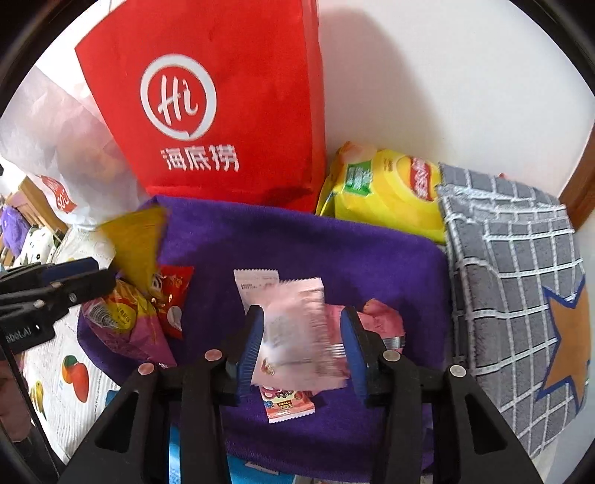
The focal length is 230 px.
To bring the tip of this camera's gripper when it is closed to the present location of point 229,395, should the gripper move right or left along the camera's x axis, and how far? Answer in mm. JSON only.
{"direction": "left", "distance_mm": 25}

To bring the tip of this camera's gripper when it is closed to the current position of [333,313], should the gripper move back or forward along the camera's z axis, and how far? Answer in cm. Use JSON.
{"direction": "forward", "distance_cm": 2.1}

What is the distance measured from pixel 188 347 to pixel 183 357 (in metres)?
0.01

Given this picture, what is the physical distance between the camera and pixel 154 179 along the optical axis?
225mm

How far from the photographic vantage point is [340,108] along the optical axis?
235 millimetres

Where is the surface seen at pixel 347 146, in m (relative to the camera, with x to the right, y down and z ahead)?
(0.055, -0.130, 0.252)

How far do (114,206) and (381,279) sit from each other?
1.172 feet

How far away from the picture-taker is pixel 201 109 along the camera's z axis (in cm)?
14.2

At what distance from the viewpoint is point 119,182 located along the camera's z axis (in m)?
0.23

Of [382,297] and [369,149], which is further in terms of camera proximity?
[369,149]

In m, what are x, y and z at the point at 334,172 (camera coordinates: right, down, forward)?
(0.035, -0.086, 0.232)

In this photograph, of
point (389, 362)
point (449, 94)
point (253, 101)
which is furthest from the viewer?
point (449, 94)

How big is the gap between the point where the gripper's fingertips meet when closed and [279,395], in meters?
0.07

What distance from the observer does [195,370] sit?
0.07 meters

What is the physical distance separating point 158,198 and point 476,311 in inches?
13.70

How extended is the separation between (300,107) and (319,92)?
64mm

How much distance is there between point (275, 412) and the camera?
0.471 ft

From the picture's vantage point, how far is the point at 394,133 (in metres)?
0.25

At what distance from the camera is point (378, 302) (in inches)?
5.97

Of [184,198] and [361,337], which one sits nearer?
[361,337]

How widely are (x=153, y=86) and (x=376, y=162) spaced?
0.23 m

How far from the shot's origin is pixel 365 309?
5.95 inches

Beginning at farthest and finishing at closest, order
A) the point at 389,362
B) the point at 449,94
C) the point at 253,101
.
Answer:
the point at 449,94
the point at 253,101
the point at 389,362

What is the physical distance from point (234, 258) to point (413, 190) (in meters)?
0.20

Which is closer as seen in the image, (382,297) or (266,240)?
(382,297)

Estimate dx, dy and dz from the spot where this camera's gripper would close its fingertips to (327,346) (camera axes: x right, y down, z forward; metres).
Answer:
(0.015, 0.022, 0.007)

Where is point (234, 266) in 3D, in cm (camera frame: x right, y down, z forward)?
(-6.8, 1.3, 22.2)
